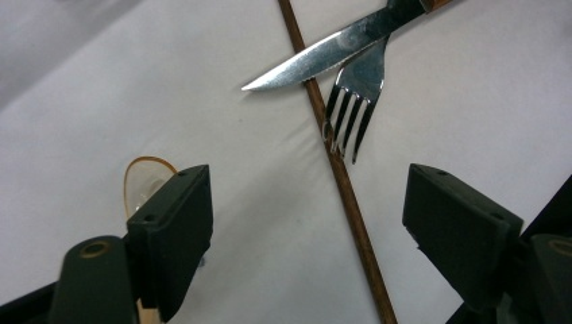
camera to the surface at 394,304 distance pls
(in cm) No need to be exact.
14
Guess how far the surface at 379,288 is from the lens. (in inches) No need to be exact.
6
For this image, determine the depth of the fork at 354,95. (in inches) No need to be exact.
6
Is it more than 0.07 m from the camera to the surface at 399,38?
Yes
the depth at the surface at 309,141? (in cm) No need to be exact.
15
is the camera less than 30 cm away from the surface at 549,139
Yes
